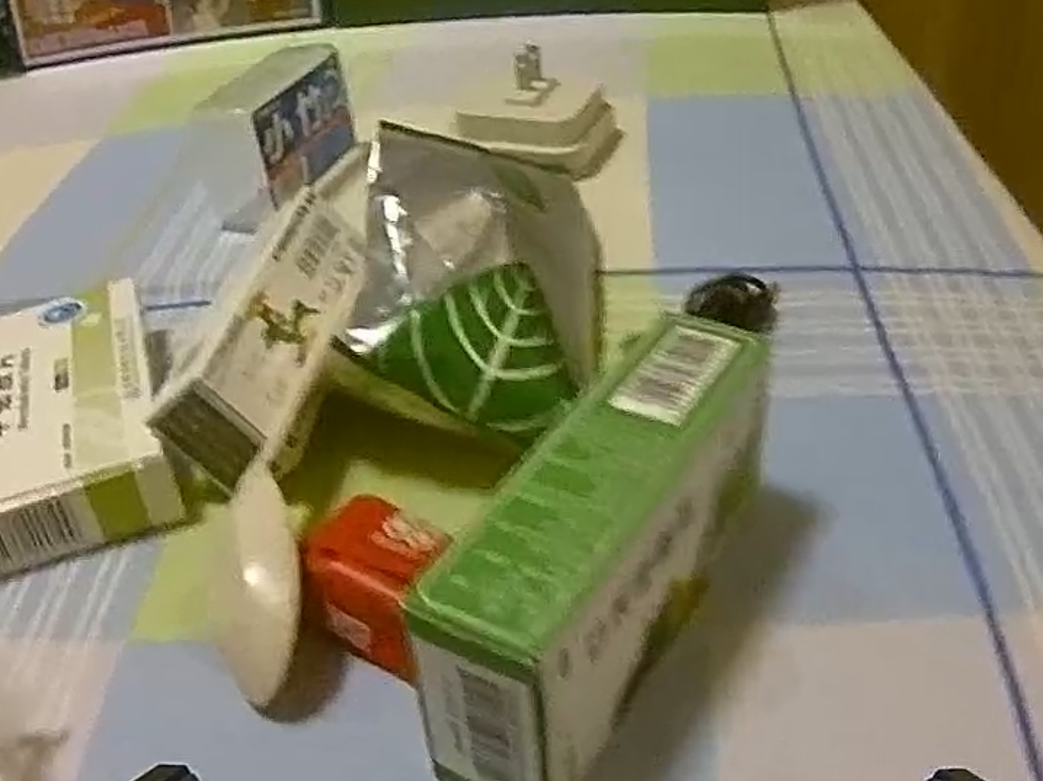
Operator: With respect to the white-green box located at (56, 464), does the cardboard box located at (533, 629) appear down or up in the frame?
Robot: Down
Operator: In this image, would the red snack packet be right or left of the white-green box located at (56, 464)?
Robot: Right
Operator: In the photo, is the red snack packet right or left of the cardboard box located at (533, 629)?
Robot: Left
